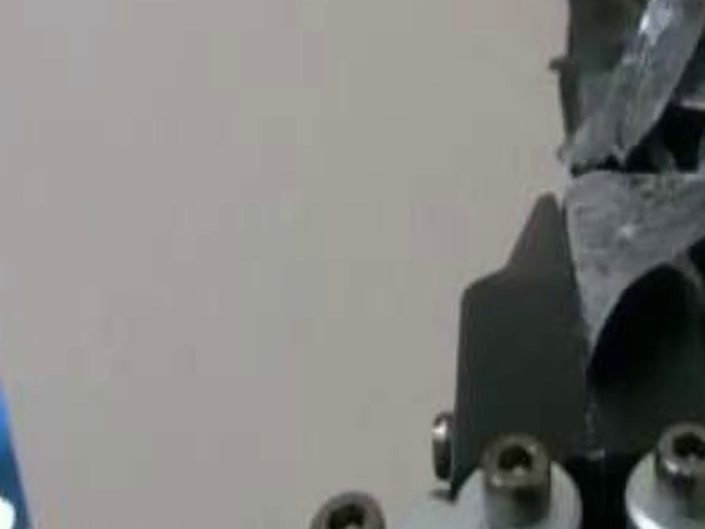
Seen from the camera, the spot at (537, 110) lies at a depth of 8 in.
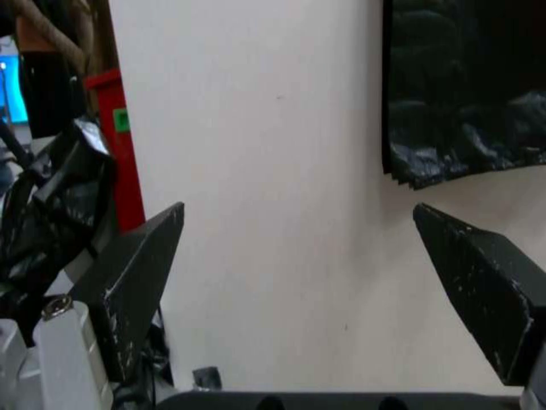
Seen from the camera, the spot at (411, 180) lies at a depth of 15 in.
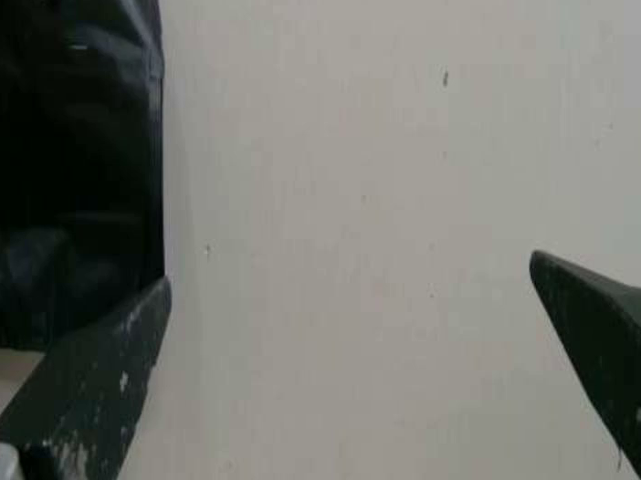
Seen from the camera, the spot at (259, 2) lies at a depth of 15 in.
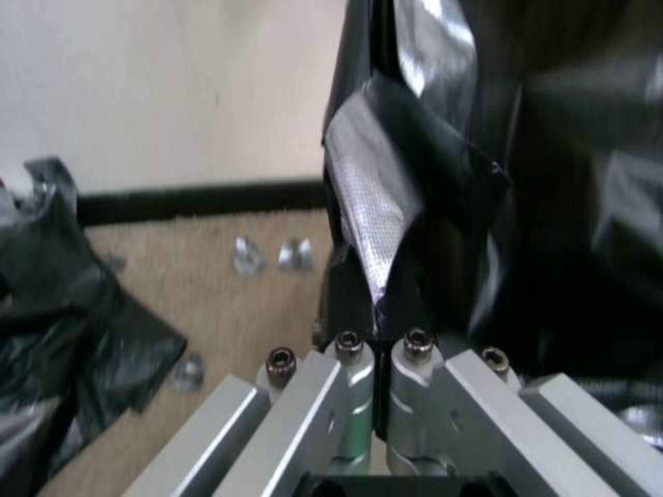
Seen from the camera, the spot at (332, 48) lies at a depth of 19 in.
